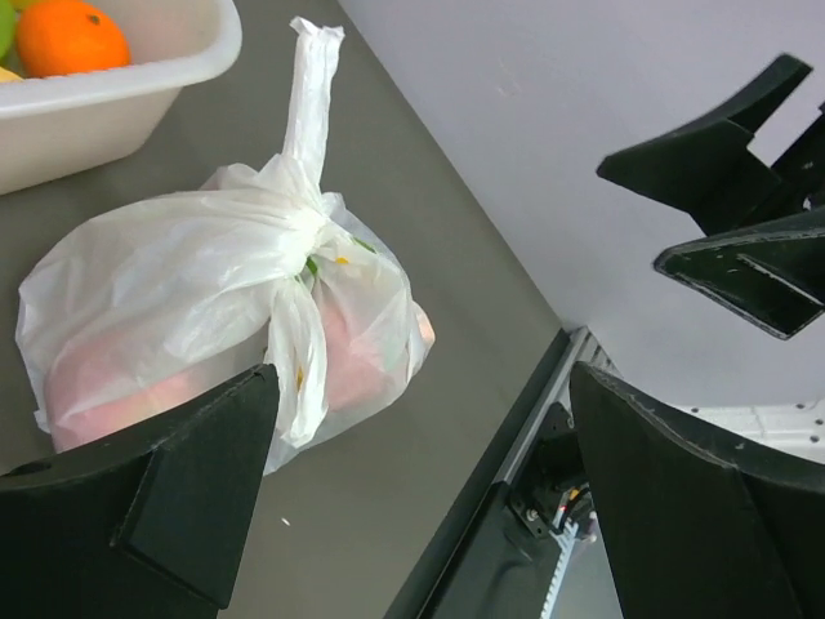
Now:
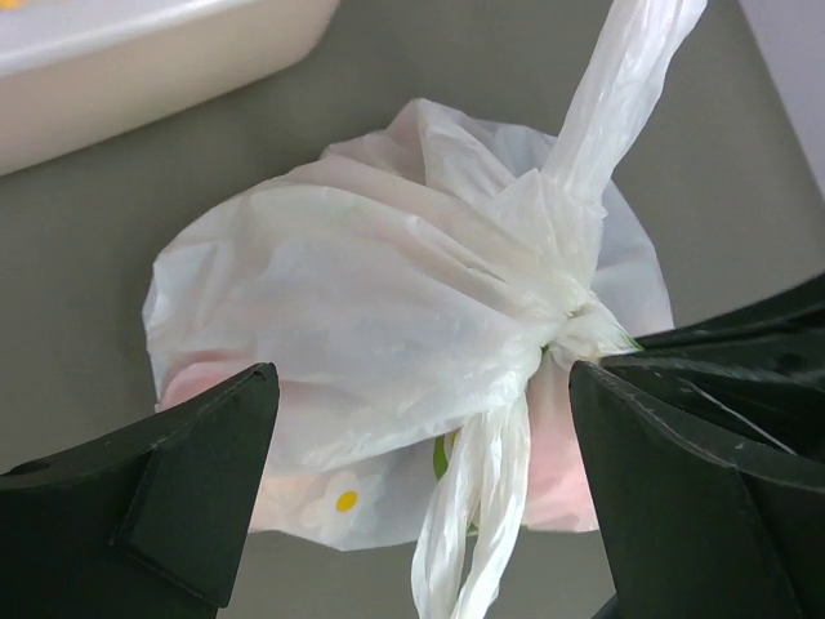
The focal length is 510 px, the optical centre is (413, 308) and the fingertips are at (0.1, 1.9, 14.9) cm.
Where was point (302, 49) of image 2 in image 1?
[135, 145]
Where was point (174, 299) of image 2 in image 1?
[41, 308]
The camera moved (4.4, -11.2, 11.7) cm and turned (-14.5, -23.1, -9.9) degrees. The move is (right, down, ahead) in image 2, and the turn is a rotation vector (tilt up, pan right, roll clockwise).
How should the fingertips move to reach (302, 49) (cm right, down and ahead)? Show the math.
Same point in image 1: (135, 145)
Lens distortion: small
Corrected for the turn = (135, 145) rotated by (14.5, 23.1, 9.9) degrees = (388, -14)
Shift in x = 388 - 302 = 86 px
Pixels from centre = 388 - 413 = -25 px
Depth = (focal length * move right - pixels from centre * move ahead) / shift = (510 * 4.4 - (-25) * 11.7) / 86 = (2244 - (-292.5)) / 86 = 2536.5 / 86 = 29.5 cm
Right of the camera = (x - centre x) * depth / focal length = (302 - 413) * 29.5 / 510 = -6.4 cm
Down from the camera = (y - centre y) * depth / focal length = (49 - 308) * 29.5 / 510 = -15.0 cm
From the fingertips = (right, down, depth) - fingertips = (-6.4, -15.0, 29.5) - (0.1, 1.9, 14.9) = (-6.5, -16.9, 14.6) cm
Would the fingertips close on that exact spot? no
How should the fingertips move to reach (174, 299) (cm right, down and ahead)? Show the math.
Same point in image 1: (41, 308)
Lens distortion: small
Corrected for the turn = (41, 308) rotated by (14.5, 23.1, 9.9) degrees = (301, 147)
Shift in y = 147 - 299 = -152 px
Pixels from centre = 147 - 308 = -161 px
Depth = (focal length * move down - pixels from centre * move ahead) / shift = (510 * (-11.2) - (-161) * 11.7) / (-152) = (-5712 - (-1883.7)) / (-152) = -3828.3 / (-152) = 25.2 cm
Right of the camera = (x - centre x) * depth / focal length = (174 - 413) * 25.2 / 510 = -11.8 cm
Down from the camera = (y - centre y) * depth / focal length = (299 - 308) * 25.2 / 510 = -0.4 cm
From the fingertips = (right, down, depth) - fingertips = (-11.8, -0.4, 25.2) - (0.1, 1.9, 14.9) = (-11.9, -2.3, 10.3) cm
Would the fingertips close on that exact spot? no
